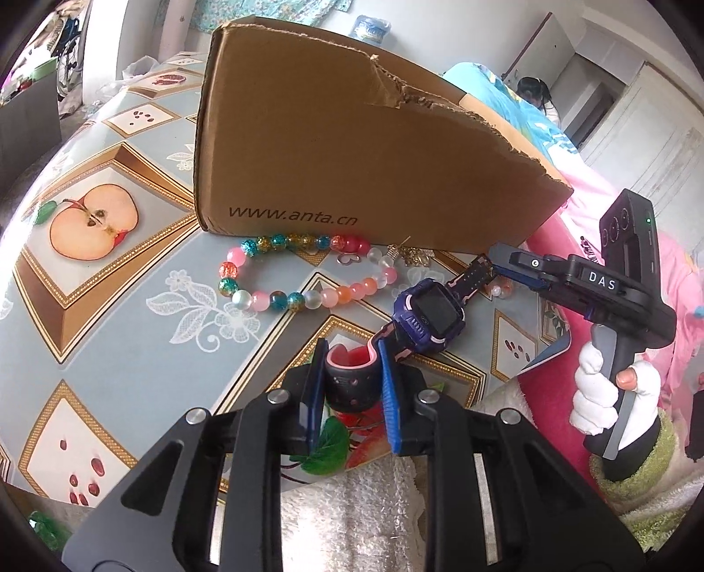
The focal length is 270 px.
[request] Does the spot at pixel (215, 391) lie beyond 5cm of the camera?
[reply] Yes.
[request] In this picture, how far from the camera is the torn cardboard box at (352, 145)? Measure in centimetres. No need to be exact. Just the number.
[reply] 12
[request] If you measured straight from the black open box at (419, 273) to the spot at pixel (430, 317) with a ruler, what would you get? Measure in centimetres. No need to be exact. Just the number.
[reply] Black open box not visible.
